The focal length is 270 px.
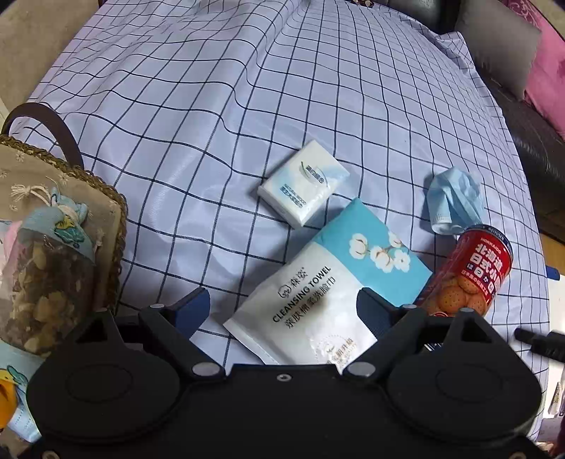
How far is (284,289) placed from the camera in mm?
180

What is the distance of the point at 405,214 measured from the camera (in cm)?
27.1

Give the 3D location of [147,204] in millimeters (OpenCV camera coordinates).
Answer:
(-116, -22, 201)

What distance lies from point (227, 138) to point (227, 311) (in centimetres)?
16.1

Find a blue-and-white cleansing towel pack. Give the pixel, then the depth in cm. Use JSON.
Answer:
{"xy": [328, 293], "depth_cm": 18.2}

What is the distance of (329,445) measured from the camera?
0.04 metres

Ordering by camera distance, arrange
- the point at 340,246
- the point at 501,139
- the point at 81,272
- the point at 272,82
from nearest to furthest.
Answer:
the point at 81,272, the point at 340,246, the point at 272,82, the point at 501,139

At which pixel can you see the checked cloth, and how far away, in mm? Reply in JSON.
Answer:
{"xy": [212, 106], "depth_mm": 227}

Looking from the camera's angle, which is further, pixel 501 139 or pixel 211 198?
pixel 501 139

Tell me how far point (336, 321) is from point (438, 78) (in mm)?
502

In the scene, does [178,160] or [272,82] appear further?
[272,82]

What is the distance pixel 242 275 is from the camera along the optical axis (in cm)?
22.9

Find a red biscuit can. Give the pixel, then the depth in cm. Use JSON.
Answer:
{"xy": [470, 275], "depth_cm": 19.2}

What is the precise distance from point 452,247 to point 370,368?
27.6 centimetres

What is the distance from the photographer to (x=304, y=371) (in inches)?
2.33

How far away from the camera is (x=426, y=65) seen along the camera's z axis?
15.91 inches

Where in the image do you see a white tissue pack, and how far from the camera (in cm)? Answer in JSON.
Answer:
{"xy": [302, 183], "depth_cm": 23.1}

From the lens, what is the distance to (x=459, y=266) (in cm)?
20.5

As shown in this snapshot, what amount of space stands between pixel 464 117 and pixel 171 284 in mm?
511

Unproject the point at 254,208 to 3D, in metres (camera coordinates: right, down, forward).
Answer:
(-0.028, -0.020, 0.246)

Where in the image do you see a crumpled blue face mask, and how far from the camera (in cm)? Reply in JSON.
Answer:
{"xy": [454, 201], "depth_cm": 25.7}

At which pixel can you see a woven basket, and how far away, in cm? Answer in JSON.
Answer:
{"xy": [117, 226], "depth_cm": 14.0}

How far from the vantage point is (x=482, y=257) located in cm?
19.7
